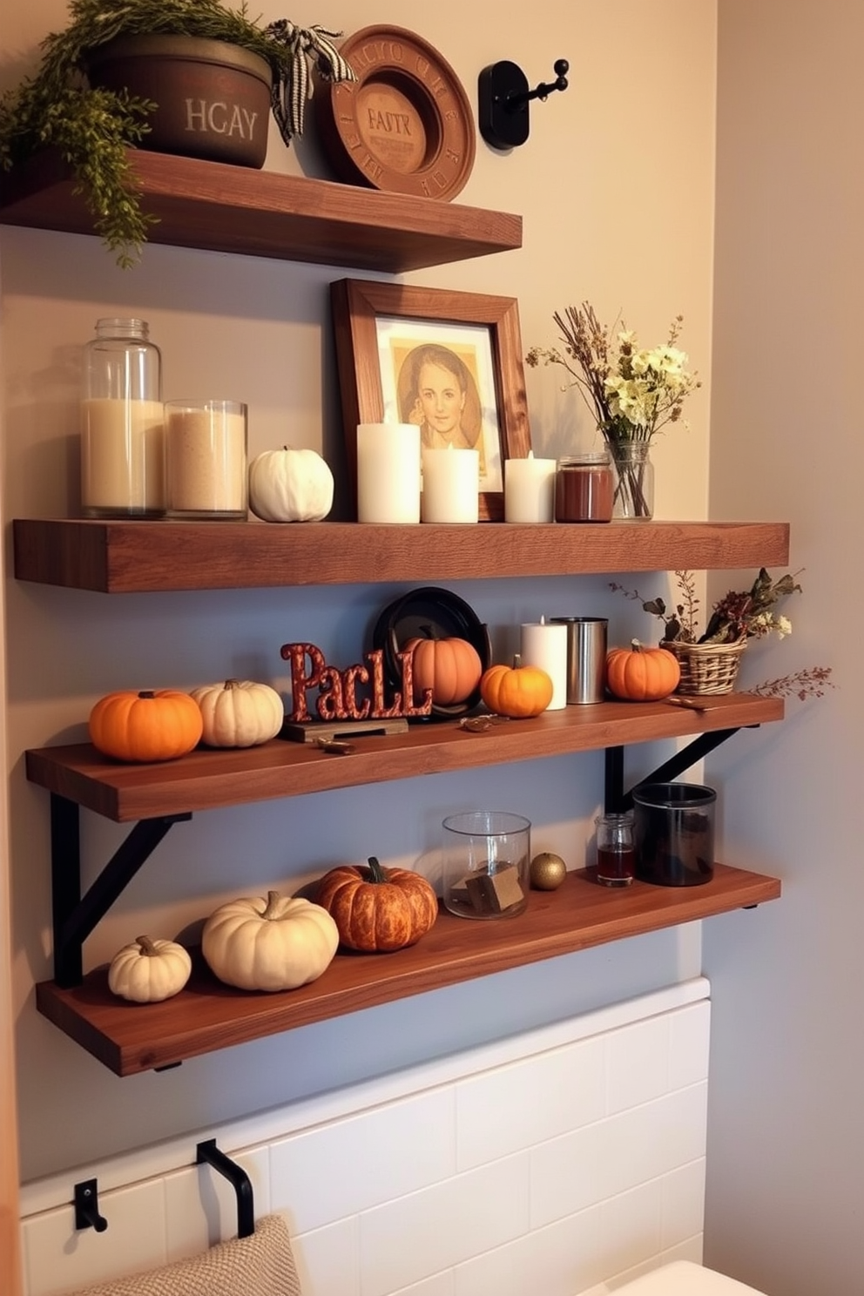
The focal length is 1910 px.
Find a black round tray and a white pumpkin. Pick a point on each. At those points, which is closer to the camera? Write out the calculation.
Black round tray: at (442, 627), depth ~ 204.8 cm
White pumpkin: at (270, 942), depth ~ 180.5 cm
Compare the depths: 180.5 < 204.8
Closer: white pumpkin
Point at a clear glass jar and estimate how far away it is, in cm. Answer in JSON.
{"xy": [122, 422], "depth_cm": 175.3}
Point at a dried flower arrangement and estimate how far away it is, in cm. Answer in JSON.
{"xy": [736, 624], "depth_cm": 218.8}
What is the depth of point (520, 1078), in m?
2.178
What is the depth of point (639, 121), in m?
2.211
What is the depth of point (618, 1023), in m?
2.285
